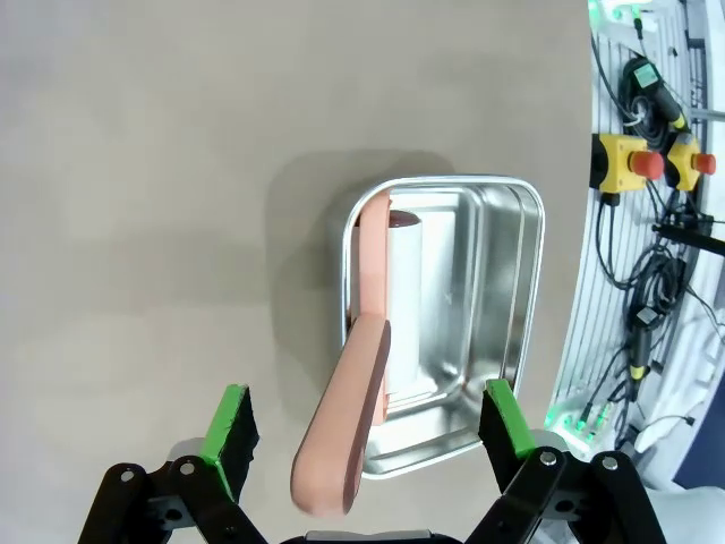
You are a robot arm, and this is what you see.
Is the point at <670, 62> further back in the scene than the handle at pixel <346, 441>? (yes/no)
Yes
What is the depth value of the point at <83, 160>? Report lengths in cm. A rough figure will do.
Roughly 18 cm
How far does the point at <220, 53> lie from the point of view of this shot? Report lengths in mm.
Roughly 187 mm
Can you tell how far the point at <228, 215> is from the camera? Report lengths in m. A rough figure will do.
Roughly 0.22 m
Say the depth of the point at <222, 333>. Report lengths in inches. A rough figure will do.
Roughly 9 in
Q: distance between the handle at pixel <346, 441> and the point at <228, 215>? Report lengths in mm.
Roughly 145 mm
